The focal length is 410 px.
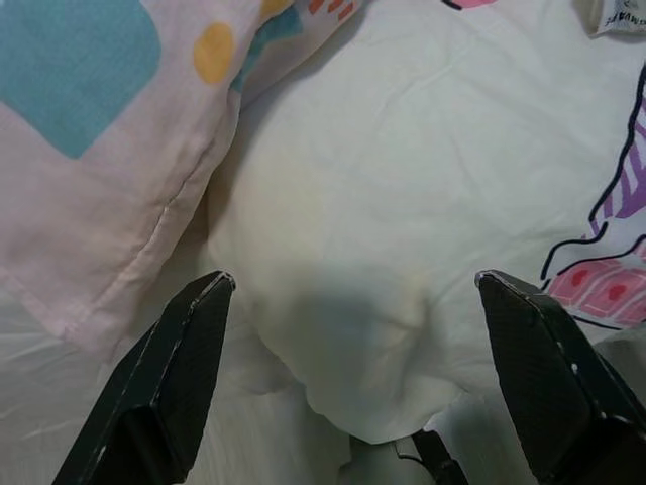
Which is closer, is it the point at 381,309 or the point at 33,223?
the point at 33,223

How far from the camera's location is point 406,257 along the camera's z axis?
18.2cm

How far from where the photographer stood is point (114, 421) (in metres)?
0.06

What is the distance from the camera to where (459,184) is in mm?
175

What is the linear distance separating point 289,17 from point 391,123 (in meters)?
0.06

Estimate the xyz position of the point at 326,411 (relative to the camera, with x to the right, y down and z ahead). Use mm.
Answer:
(0, 99, 251)

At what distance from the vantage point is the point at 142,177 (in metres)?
0.14

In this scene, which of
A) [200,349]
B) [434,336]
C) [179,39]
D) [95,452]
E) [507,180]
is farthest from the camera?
[434,336]

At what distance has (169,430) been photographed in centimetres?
7.1

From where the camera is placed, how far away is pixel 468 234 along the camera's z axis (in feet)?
0.59

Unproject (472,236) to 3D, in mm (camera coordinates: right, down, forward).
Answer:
(63, -5, 180)

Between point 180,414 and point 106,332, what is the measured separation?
0.10 m

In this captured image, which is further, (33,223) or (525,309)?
(33,223)

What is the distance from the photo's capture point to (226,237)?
188mm

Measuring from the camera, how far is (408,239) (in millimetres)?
180

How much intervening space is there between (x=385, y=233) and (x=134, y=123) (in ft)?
0.34

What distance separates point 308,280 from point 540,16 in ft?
0.53

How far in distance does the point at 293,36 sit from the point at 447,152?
0.255 ft

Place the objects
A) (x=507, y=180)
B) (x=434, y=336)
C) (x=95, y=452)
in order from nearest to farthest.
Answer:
(x=95, y=452), (x=507, y=180), (x=434, y=336)

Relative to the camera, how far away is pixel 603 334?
0.769 ft

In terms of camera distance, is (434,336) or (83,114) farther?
(434,336)

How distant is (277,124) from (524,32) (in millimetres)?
119

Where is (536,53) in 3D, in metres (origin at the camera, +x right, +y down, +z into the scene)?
(0.093, -0.087, 0.182)
